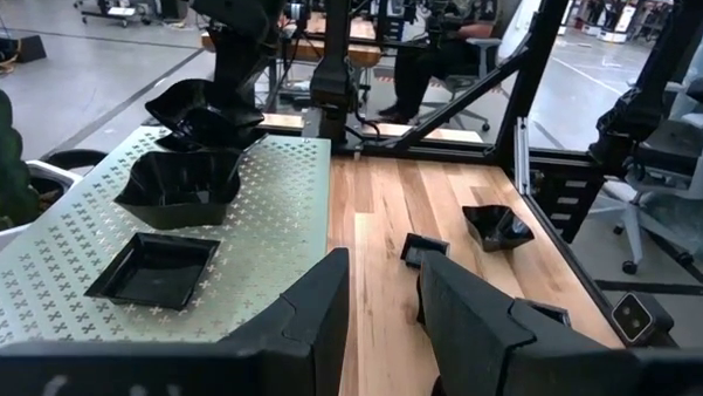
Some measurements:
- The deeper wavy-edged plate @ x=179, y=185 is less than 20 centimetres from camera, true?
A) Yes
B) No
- B
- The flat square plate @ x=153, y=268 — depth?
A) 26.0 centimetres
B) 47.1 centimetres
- A
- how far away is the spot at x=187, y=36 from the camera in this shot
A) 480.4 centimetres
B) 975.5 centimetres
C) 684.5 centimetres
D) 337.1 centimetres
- A
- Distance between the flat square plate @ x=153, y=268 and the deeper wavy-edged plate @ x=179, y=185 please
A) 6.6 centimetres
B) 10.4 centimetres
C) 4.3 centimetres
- B
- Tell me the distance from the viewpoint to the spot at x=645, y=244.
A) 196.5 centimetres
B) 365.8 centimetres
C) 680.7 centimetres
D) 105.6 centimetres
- A
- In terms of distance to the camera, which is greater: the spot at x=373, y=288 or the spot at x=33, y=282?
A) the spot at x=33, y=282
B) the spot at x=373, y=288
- B
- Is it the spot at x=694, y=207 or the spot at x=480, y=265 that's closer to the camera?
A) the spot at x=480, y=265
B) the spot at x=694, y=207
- A
